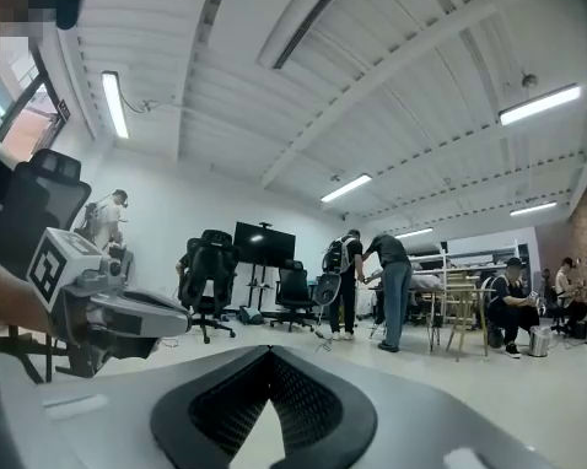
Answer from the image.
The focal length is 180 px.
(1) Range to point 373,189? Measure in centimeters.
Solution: It's about 402.3 centimeters away.
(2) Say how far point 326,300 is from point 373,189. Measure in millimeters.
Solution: Looks like 2907 millimeters.
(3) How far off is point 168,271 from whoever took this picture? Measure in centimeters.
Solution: About 268.4 centimeters.
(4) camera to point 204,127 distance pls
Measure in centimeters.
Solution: Somewhere near 258.7 centimeters.
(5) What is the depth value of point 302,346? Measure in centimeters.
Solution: The depth is 175.7 centimeters.
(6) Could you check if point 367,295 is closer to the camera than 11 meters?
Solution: yep
